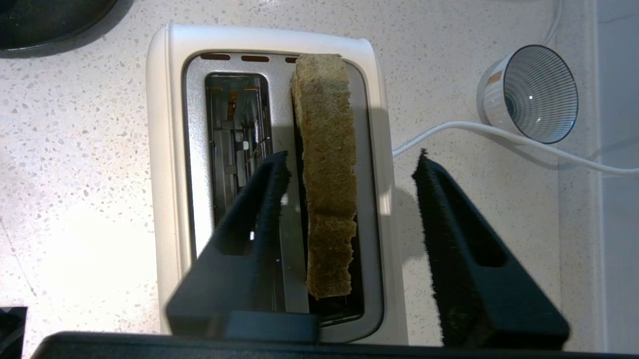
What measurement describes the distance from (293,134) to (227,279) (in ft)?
0.332

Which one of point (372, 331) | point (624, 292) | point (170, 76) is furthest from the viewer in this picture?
point (624, 292)

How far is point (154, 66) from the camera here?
14.8 centimetres

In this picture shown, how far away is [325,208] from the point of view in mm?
102

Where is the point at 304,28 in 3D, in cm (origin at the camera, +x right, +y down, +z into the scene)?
(-1.8, -16.5, 34.2)

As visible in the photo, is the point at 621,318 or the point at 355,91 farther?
the point at 621,318

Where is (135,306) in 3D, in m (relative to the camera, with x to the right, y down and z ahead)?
(-0.165, 0.111, 0.279)

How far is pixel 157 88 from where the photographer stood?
5.78 inches

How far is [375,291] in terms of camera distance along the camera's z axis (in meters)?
0.171

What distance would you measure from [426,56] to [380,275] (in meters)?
0.316

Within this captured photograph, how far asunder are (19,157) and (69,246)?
82 millimetres

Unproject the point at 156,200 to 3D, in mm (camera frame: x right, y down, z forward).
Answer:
(-76, 9, 147)

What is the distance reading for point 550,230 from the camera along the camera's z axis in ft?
1.458

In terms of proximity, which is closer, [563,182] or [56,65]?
[56,65]

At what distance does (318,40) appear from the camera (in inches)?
6.66

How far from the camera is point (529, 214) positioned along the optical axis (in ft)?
1.424

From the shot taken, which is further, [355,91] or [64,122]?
[64,122]

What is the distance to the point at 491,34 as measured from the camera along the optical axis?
0.428 m

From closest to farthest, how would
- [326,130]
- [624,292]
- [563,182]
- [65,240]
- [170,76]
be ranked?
1. [326,130]
2. [170,76]
3. [65,240]
4. [624,292]
5. [563,182]

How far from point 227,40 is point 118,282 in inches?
9.41

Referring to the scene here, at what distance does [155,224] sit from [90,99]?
200mm

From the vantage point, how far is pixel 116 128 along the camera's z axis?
280mm

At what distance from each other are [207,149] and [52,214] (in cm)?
20.8
